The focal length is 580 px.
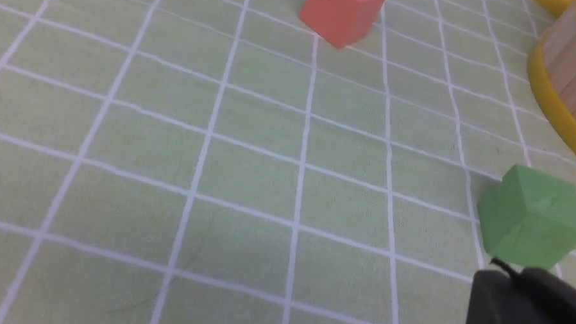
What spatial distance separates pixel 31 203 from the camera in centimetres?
21.9

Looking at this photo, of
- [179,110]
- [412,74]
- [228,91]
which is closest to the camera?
[179,110]

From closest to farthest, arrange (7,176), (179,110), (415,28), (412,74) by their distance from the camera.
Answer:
(7,176) → (179,110) → (412,74) → (415,28)

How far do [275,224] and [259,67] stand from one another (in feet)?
0.35

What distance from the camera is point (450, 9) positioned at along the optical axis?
46.6cm

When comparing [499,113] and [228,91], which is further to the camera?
[499,113]

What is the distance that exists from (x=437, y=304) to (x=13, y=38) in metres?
0.23

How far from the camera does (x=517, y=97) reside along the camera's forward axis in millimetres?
409

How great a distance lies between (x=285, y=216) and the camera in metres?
0.26

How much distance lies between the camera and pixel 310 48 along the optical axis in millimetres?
357

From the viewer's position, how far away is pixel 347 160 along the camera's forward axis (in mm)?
300

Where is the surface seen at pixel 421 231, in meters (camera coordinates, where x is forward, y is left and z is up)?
(0.285, -0.065, -0.034)

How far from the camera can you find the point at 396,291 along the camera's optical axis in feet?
0.83

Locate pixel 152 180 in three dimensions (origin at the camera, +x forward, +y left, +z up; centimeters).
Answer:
(24.6, 5.8, -0.8)

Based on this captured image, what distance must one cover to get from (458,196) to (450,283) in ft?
0.20

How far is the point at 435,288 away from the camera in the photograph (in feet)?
0.86

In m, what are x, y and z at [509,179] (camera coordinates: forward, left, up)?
(0.293, -0.112, -0.009)

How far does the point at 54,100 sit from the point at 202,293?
4.34 inches

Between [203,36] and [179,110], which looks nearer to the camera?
[179,110]

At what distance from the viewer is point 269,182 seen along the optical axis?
10.61 inches

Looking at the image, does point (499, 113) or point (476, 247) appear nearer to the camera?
point (476, 247)

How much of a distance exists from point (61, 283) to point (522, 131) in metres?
0.30

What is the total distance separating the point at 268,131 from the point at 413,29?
0.18 m
